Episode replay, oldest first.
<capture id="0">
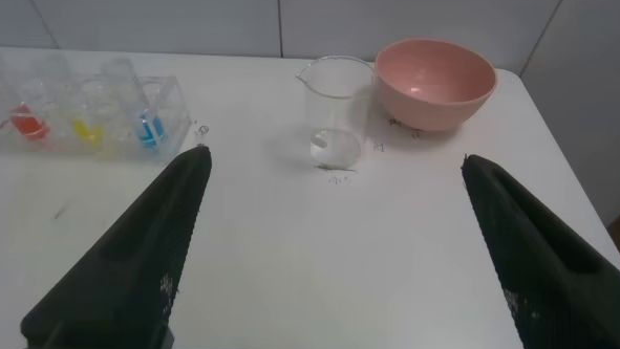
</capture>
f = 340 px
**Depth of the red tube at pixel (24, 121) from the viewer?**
39.9 cm

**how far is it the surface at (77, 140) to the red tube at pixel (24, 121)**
5.8 cm

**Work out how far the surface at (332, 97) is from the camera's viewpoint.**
32.8 cm

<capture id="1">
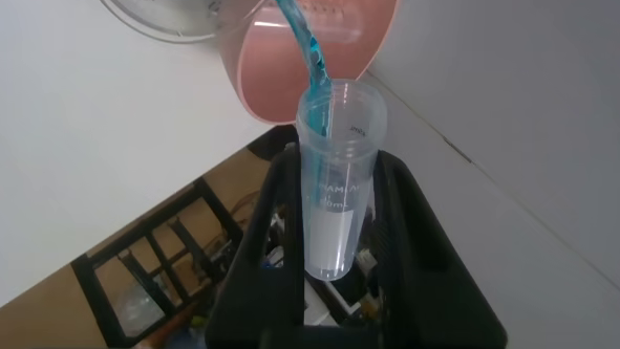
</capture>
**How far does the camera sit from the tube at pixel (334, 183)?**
12.3 cm

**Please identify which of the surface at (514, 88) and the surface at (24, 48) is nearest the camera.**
the surface at (24, 48)

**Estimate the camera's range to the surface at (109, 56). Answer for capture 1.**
22.8 cm

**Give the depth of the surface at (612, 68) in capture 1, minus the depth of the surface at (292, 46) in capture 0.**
-33.0 cm

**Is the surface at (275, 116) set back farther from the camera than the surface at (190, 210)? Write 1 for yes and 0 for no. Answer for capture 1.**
0

